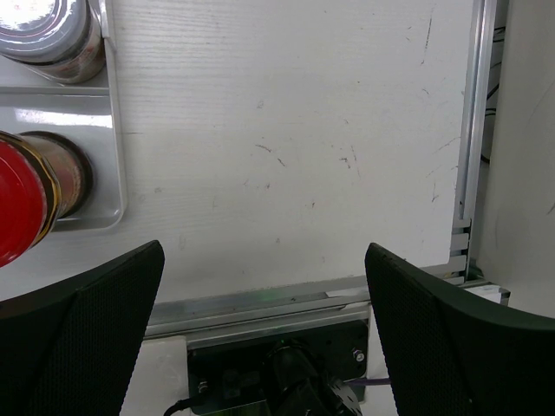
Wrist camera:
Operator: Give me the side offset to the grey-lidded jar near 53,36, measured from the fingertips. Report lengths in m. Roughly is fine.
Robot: Left: 0.11 m
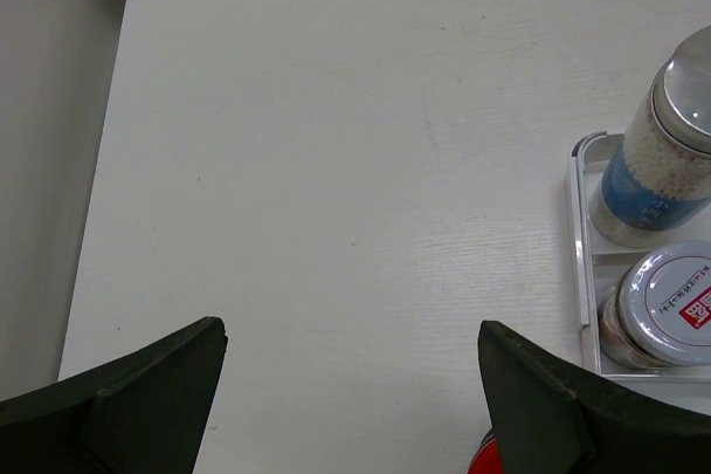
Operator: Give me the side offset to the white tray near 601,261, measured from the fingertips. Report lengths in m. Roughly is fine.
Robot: Right: 0.17 m
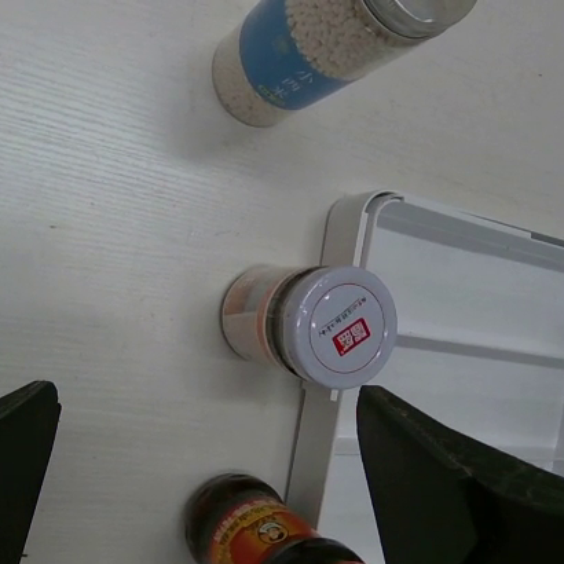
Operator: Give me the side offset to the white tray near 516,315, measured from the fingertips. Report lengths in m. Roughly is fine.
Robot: Right: 0.24 m
